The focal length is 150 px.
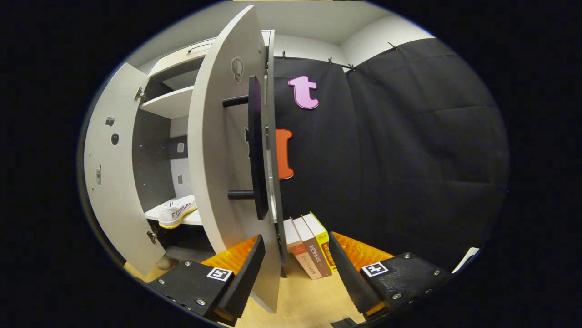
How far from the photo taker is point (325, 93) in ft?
2.565

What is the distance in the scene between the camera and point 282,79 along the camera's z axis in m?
0.732

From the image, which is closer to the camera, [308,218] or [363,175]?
[308,218]

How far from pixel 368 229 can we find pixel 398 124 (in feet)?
2.452

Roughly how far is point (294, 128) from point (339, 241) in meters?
0.710

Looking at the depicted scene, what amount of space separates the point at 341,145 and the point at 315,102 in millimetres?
325

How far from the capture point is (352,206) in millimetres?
823

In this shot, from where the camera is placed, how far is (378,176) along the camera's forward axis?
28.97 inches

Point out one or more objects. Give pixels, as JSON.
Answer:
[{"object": "long black handle", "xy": [257, 150]}]

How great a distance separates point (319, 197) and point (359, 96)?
0.786 m

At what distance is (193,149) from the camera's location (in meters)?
0.092

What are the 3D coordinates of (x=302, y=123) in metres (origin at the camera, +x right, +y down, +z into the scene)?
(0.058, -0.274, 0.761)

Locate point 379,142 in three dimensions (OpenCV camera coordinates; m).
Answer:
(0.512, -0.166, 0.714)

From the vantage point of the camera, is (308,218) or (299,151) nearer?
(308,218)

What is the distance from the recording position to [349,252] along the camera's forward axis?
0.099 meters

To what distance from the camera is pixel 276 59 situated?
2.358 ft

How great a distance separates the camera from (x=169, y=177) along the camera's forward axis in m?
0.507

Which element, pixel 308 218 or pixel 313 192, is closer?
pixel 308 218
